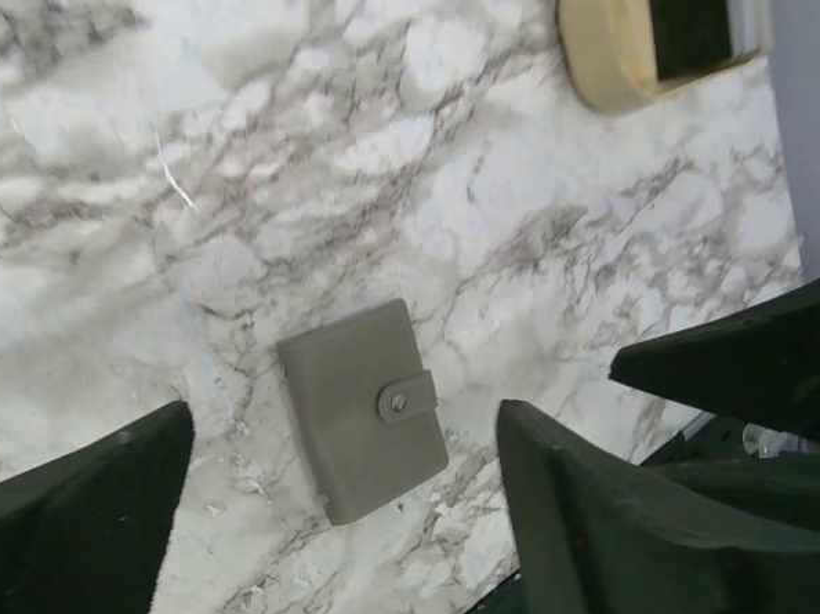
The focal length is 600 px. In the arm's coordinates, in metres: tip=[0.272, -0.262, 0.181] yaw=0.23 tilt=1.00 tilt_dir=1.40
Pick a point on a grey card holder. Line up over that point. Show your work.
Grey card holder: pixel (356, 375)
Spot straight below the gripper: (181, 381)
Offset right in the picture: about 0.089 m
Offset up in the picture: about 0.001 m
Picture right, in the arm's axes = (cos(yaw), sin(yaw)) = (cos(0.23), sin(0.23)) = (0.974, 0.228)
Picture up, in the arm's axes = (-sin(yaw), cos(yaw)) = (-0.228, 0.974)
Move = offset right * picture right + offset up * picture up = 0.089 * (0.974, 0.228) + 0.001 * (-0.228, 0.974) = (0.086, 0.021) m
Goal = tip + move = (0.272, -0.262) + (0.086, 0.021) = (0.358, -0.241) m
Length of the move = sqrt(0.086^2 + 0.021^2) = 0.089 m
Lined up to begin with (within 0.02 m)? 0.089 >= 0.02, so no
